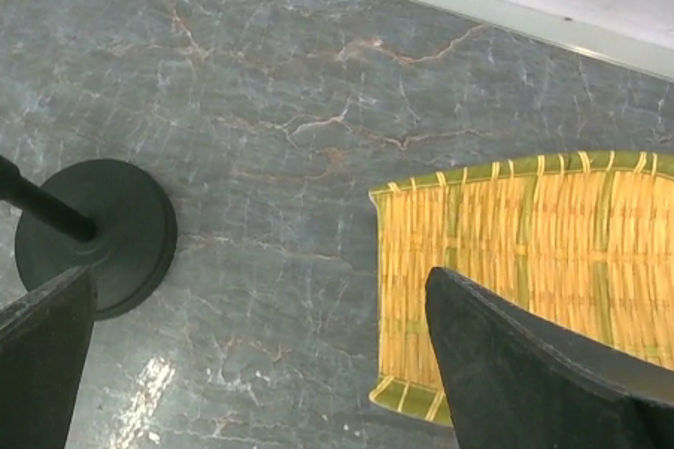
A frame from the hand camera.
Is the stand at pixel (102, 217) less than 20 inches from the gripper's fingertips? -> Yes.
Which way must you shift to be aligned with the woven bamboo tray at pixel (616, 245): left or right? -> Right.
If we only count the gripper's forward direction, how far is the woven bamboo tray from the fingertips? -> 4.7 inches.
